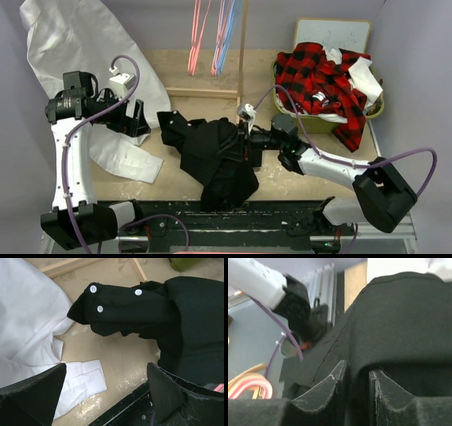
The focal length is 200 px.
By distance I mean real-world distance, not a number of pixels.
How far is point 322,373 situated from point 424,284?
0.426 feet

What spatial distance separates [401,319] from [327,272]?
570 mm

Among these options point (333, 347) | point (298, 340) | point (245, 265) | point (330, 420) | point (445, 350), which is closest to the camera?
point (330, 420)

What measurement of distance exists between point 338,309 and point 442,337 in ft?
1.37

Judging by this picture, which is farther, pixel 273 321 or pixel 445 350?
pixel 273 321

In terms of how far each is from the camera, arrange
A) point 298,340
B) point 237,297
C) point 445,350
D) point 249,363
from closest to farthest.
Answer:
1. point 445,350
2. point 298,340
3. point 249,363
4. point 237,297

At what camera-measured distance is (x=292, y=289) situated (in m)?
0.40

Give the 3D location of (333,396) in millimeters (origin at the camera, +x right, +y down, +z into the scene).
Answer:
(-3, 22, 81)

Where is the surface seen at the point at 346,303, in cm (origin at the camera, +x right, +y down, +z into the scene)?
(1.8, -10.3, 53.7)

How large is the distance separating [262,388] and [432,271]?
47.2 centimetres

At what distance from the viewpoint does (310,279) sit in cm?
69.0

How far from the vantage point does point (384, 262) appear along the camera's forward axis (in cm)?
48.1

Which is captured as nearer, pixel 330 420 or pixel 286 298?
pixel 330 420

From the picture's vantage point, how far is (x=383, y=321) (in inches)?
6.00

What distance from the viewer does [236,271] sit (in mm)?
343

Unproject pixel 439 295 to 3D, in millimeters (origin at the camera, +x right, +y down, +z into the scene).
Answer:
(92, -43, 175)

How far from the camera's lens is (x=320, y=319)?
1.723ft

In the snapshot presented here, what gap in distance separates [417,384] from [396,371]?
0.066 ft

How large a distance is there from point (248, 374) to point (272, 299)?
0.20 meters

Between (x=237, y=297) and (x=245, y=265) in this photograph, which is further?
(x=237, y=297)

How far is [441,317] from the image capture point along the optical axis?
0.514 feet

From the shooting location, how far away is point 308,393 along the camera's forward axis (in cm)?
8.6

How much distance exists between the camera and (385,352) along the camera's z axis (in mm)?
129
